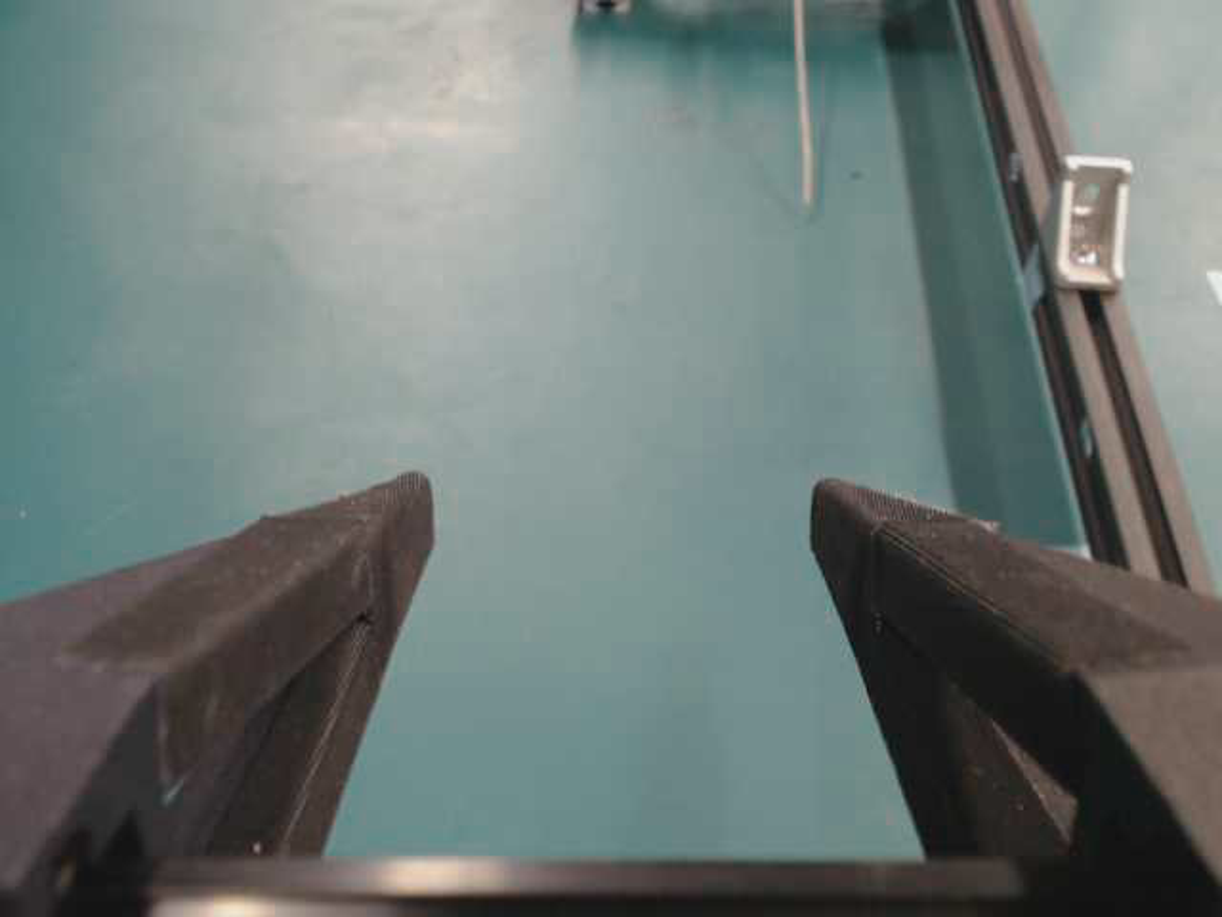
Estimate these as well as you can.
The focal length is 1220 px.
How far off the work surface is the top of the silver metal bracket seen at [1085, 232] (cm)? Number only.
7
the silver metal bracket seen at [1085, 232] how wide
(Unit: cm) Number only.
2
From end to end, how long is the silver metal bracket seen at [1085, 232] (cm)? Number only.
4
